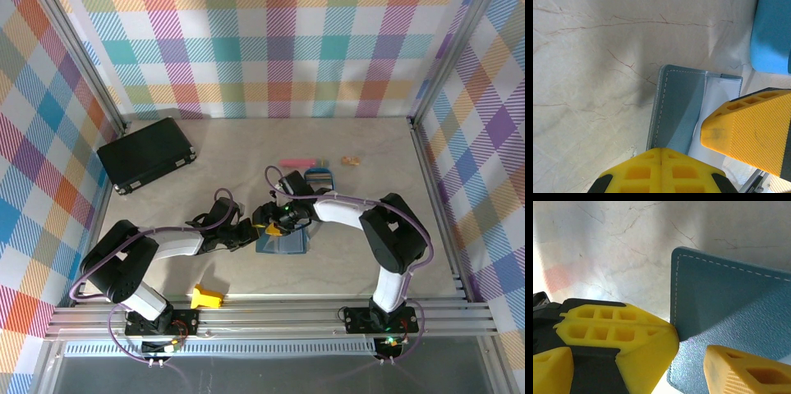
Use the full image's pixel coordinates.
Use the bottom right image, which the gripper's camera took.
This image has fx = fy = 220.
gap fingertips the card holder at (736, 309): 4.9 centimeters
